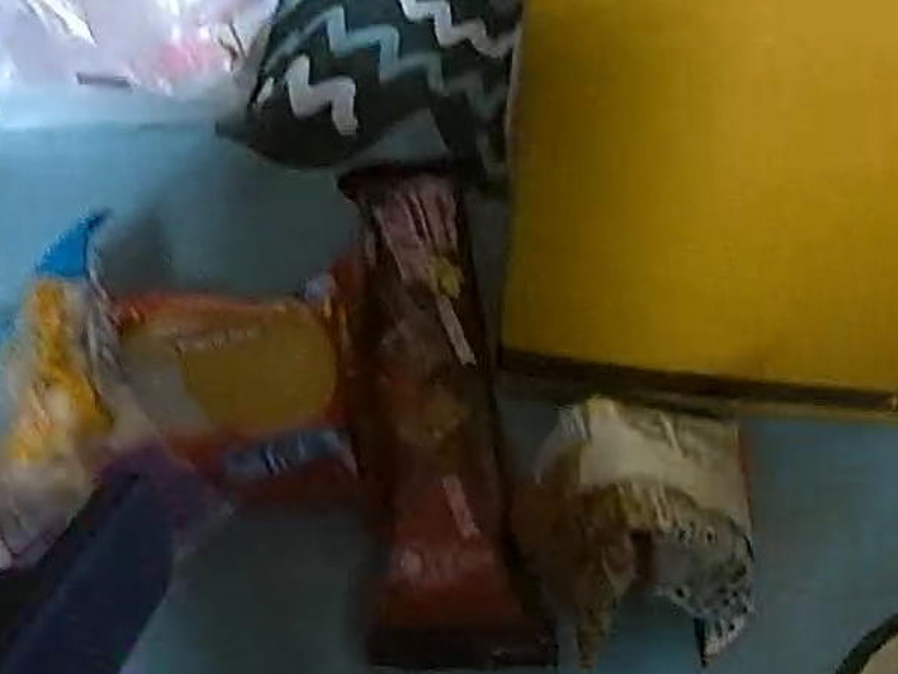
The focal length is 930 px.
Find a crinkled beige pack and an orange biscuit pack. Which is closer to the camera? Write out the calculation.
Crinkled beige pack: pixel (638, 517), depth ≈ 14.5 cm
Orange biscuit pack: pixel (232, 377), depth ≈ 17.7 cm
Depths: 14.5 < 17.7
Closer to the camera: crinkled beige pack
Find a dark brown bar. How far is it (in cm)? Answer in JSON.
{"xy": [437, 428], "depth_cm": 18.5}
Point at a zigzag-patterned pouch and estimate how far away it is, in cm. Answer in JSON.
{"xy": [398, 53], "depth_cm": 27.8}
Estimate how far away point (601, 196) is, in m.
0.16
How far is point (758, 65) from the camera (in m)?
0.14
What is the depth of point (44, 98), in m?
0.24
